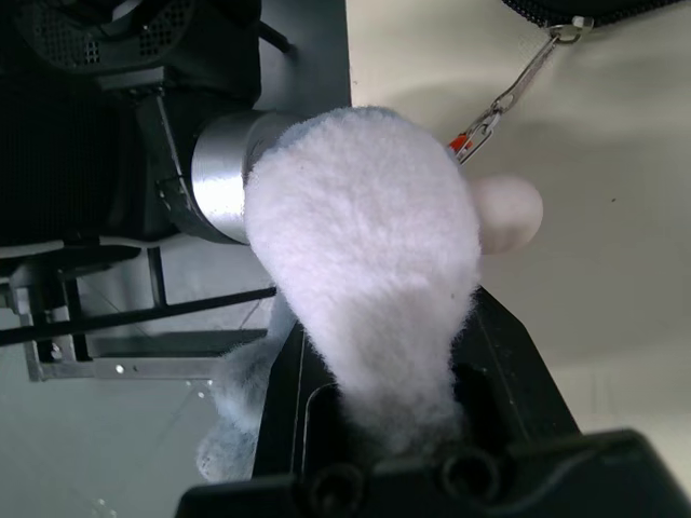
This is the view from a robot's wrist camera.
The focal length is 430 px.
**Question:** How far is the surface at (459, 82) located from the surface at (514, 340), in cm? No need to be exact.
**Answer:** 11

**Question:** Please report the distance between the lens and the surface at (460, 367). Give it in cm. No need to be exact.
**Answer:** 6

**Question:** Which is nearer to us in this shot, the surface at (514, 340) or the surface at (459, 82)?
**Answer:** surface at (514, 340)

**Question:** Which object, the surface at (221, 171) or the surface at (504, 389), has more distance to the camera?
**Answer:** surface at (221, 171)

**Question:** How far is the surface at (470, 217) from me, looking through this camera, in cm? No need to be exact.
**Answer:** 6

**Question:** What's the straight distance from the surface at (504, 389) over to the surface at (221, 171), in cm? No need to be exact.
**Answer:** 18

